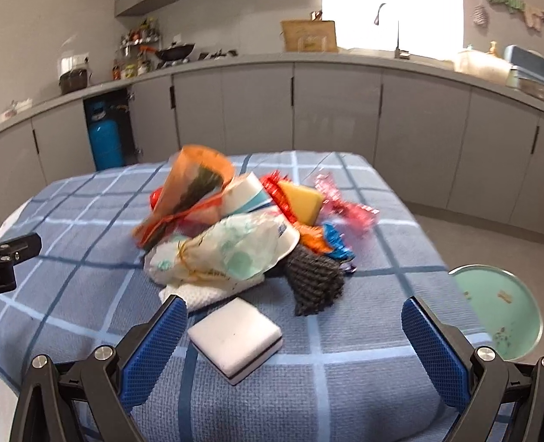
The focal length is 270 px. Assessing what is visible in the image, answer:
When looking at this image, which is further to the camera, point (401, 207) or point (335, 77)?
point (335, 77)

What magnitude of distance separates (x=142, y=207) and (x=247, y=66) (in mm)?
1117

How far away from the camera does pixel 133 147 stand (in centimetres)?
191.4

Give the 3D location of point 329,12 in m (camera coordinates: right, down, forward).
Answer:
(0.346, -1.382, 1.327)

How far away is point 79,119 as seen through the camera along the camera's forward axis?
1.30 metres

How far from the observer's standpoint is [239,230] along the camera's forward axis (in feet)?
0.67

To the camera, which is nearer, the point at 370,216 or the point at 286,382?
the point at 286,382

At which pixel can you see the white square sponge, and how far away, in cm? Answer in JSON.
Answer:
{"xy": [236, 339], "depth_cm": 18.4}

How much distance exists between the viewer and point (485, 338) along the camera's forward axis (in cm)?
17.6

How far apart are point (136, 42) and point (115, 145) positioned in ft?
3.35

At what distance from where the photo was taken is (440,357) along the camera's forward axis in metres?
0.07

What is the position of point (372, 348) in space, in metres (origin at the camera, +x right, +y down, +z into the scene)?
(0.083, 0.108, 0.194)

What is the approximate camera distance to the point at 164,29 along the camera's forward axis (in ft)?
6.03

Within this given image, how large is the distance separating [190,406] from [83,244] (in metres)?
0.32

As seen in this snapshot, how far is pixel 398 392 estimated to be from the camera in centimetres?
15.7

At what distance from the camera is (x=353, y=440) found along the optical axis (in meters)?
0.14

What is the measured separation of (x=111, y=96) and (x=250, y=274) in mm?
2136

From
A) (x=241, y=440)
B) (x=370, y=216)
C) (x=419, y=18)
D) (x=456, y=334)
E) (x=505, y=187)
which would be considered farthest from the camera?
(x=419, y=18)
